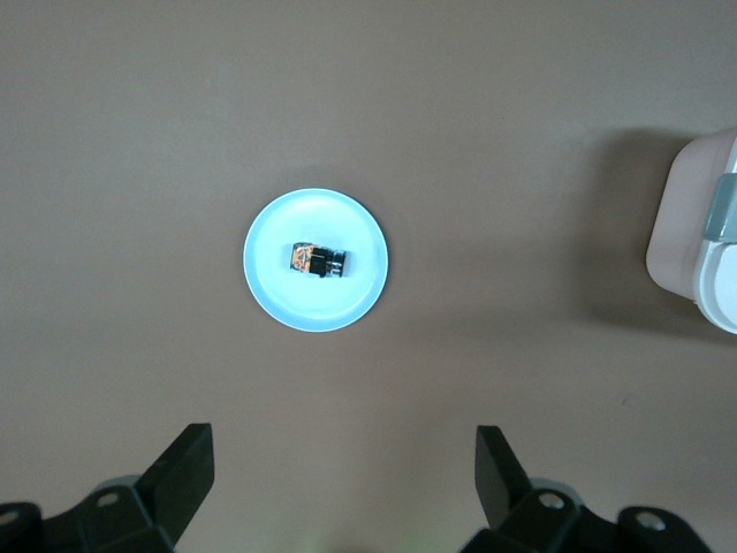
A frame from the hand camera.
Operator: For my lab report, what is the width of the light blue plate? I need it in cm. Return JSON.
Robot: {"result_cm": 18.6}
